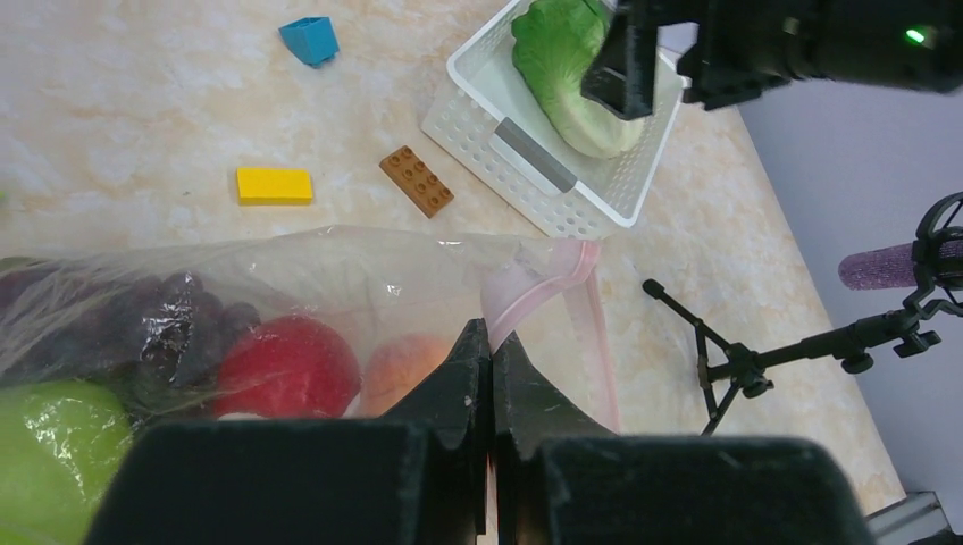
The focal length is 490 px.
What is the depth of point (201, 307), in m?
0.295
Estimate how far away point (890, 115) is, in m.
0.696
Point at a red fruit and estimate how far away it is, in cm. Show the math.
Position in the image: (289, 375)
Edges: (220, 366), (358, 366)
Size in pixels = 358 − 220 = 138 px
True size ≈ 7.5 cm
Distance = focal length × true size / size in pixels = 490 × 7.5 / 138 = 26.6 cm
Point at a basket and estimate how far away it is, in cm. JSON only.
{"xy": [576, 193], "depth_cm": 41.3}
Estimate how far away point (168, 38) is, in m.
0.375
